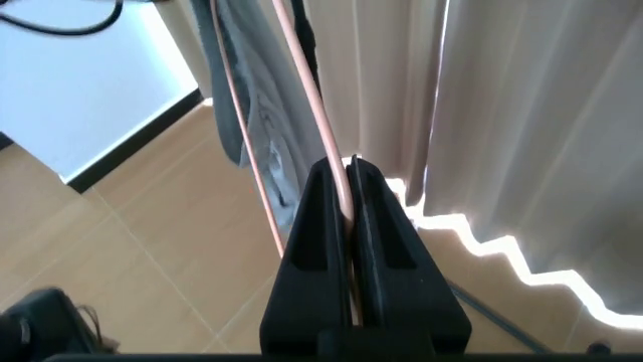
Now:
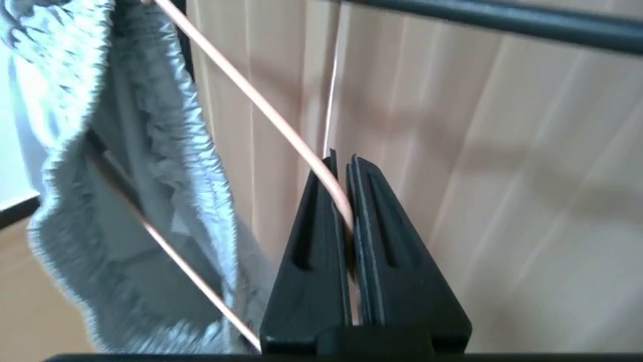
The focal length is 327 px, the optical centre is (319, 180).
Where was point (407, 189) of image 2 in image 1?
[555, 56]
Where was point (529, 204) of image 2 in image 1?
out of view
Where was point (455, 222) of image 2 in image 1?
[623, 93]
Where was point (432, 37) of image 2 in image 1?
out of view
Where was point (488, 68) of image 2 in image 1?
out of view
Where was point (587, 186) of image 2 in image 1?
out of view
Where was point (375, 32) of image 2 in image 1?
out of view
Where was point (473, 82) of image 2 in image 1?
out of view
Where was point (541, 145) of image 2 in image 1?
out of view
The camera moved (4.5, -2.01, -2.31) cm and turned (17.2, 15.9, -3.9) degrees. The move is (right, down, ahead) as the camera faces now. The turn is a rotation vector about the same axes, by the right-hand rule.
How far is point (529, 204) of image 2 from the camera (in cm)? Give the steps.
Match in image 1: out of view, so can't triangulate
Estimated depth ≈ 53.1 cm
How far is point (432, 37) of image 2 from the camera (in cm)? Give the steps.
Match in image 1: out of view, so can't triangulate
Estimated depth ≈ 44.9 cm
